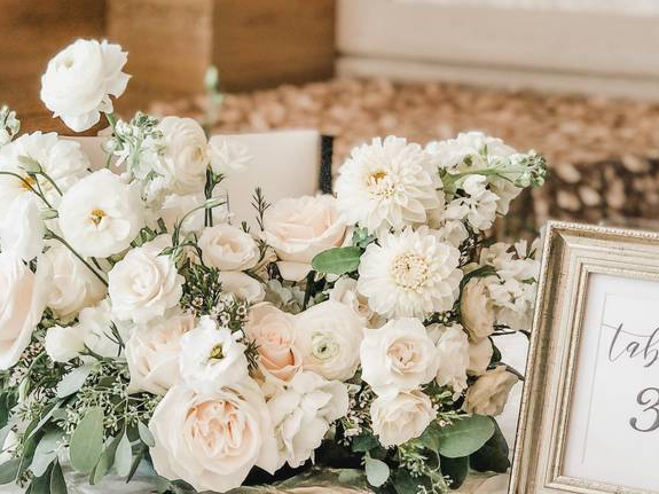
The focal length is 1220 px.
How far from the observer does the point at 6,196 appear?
44.7 inches

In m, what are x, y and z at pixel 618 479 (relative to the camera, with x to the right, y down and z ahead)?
(0.25, 0.20, 1.08)

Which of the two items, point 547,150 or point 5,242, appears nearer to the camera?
point 5,242

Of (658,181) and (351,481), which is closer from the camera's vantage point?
(351,481)

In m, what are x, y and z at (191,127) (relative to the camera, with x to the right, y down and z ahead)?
(-0.13, -0.11, 1.12)

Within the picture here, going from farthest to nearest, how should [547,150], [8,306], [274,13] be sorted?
[274,13] > [547,150] > [8,306]

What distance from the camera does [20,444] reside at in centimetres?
111

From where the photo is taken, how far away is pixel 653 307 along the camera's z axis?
3.57 ft

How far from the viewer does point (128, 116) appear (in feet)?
11.8

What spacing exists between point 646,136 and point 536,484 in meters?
2.31

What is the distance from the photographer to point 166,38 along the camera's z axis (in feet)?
11.9

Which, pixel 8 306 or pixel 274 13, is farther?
pixel 274 13

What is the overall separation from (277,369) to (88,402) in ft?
0.57

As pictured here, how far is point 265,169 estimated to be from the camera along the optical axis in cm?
173

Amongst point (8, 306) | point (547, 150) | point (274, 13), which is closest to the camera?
point (8, 306)

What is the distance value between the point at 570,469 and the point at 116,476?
42cm

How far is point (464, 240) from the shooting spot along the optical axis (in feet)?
3.84

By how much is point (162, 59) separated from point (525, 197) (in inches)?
50.4

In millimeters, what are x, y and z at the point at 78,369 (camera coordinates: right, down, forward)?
(-228, 111, 1096)

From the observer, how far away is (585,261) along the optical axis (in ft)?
3.60

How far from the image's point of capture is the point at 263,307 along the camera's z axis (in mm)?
1120

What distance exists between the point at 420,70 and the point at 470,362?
279 cm

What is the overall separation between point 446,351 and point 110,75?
0.40 m
